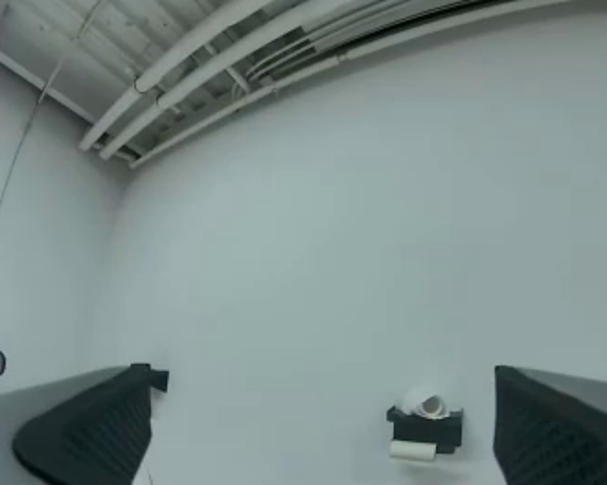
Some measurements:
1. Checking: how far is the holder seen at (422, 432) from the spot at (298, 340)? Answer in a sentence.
The straight-line distance between the holder seen at (422, 432) and the spot at (298, 340) is 42.8 centimetres.
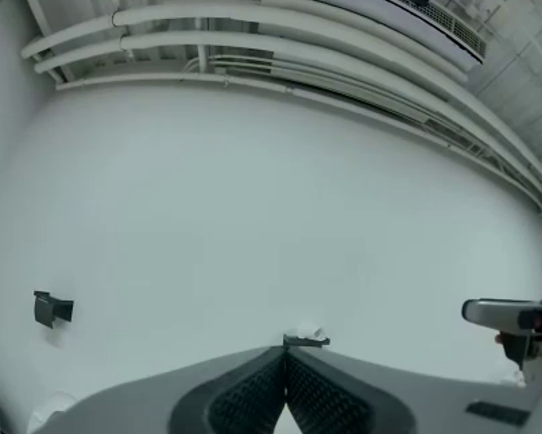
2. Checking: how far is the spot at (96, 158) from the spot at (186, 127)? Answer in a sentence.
The straight-line distance between the spot at (96, 158) and the spot at (186, 127) is 52.7 centimetres.
